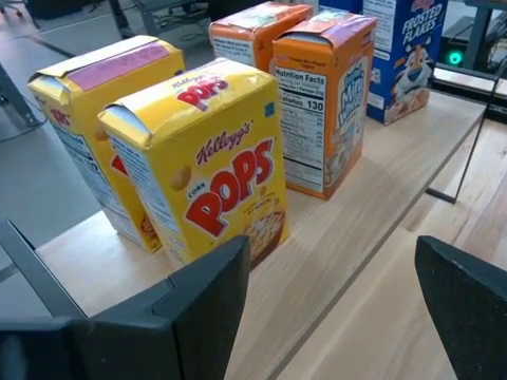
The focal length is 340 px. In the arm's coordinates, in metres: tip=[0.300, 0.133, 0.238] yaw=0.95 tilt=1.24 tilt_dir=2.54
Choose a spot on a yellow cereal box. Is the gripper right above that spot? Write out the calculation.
Yellow cereal box: pixel (194, 131)
Going straight down, the gripper lands: below the picture
Gap right in the picture ≈ -0.056 m
Gap up in the picture ≈ 0.054 m
Picture right, in the arm's axes = (cos(yaw), sin(yaw)) = (cos(0.95), sin(0.95)) = (0.582, 0.813)
Picture up, in the arm's axes = (-sin(yaw), cos(yaw)) = (-0.813, 0.582)
Move = gap right × picture right + gap up × picture up = -0.056 × (0.582, 0.813) + 0.054 × (-0.813, 0.582) = (-0.076, -0.014) m
Goal = tip + move = (0.300, 0.133) + (-0.076, -0.014) = (0.224, 0.119) m
Length of the move = √((-0.076)² + (-0.014)²) = 0.077 m
Lined up (within 0.02 m)? 0.077 ≥ 0.02, so no
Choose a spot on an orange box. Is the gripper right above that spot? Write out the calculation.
Orange box: pixel (244, 33)
Going straight down, the gripper lands: below the picture
Gap right in the picture ≈ -0.050 m
Gap up in the picture ≈ 0.166 m
Picture right, in the arm's axes = (cos(yaw), sin(yaw)) = (cos(0.95), sin(0.95)) = (0.582, 0.813)
Picture up, in the arm's axes = (-sin(yaw), cos(yaw)) = (-0.813, 0.582)
Move = gap right × picture right + gap up × picture up = -0.050 × (0.582, 0.813) + 0.166 × (-0.813, 0.582) = (-0.164, 0.056) m
Goal = tip + move = (0.300, 0.133) + (-0.164, 0.056) = (0.136, 0.189) m
Length of the move = √((-0.164)² + 0.056²) = 0.173 m
Lined up (within 0.02 m)? 0.173 ≥ 0.02, so no
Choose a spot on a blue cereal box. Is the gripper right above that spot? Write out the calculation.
Blue cereal box: pixel (411, 19)
Going straight down, the gripper lands: below the picture
Gap right in the picture ≈ 0.080 m
Gap up in the picture ≈ 0.250 m
Picture right, in the arm's axes = (cos(yaw), sin(yaw)) = (cos(0.95), sin(0.95)) = (0.582, 0.813)
Picture up, in the arm's axes = (-sin(yaw), cos(yaw)) = (-0.813, 0.582)
Move = gap right × picture right + gap up × picture up = 0.080 × (0.582, 0.813) + 0.250 × (-0.813, 0.582) = (-0.157, 0.211) m
Goal = tip + move = (0.300, 0.133) + (-0.157, 0.211) = (0.143, 0.344) m
Length of the move = √((-0.157)² + 0.211²) = 0.263 m
Lined up (within 0.02 m)? 0.263 ≥ 0.02, so no
